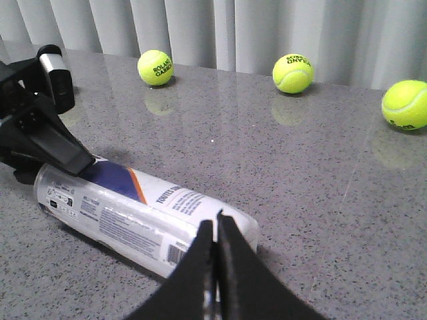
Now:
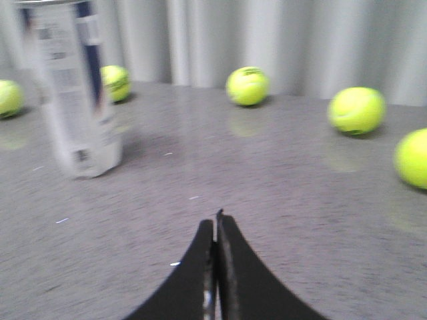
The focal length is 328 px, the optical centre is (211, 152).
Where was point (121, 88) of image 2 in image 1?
[162, 72]
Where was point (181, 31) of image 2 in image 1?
[226, 15]
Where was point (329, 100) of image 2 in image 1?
[379, 91]
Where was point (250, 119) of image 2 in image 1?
[295, 108]
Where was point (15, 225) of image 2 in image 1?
hidden
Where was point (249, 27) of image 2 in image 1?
[298, 11]
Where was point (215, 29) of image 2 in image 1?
[262, 13]
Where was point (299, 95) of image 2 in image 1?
[347, 84]
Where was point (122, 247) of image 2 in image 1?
hidden
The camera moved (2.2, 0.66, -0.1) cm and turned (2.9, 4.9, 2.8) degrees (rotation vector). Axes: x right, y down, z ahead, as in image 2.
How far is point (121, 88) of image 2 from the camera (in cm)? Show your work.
In image 1: (162, 72)
Lens distortion: small
With the camera's turn undone = (162, 72) rotated by (-2.9, -4.9, -2.8) degrees = (130, 91)
Shift in x = 130 - 121 = 9 px, too small to triangulate
Depth ≈ 62.0 cm
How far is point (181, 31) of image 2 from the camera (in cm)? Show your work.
In image 1: (226, 15)
Lens distortion: small
With the camera's turn undone = (226, 15) rotated by (-2.9, -4.9, -2.8) degrees = (192, 34)
Shift in x = 192 - 181 = 11 px
Pixels from centre = 192 - 211 = -19 px
Depth = (focal length × move right - pixels from centre × move ahead) / shift = (328 × 2.2 - (-19) × (-0.1)) / 11 = (721.6 - 1.9) / 11 = 719.7 / 11 = 65.4 cm
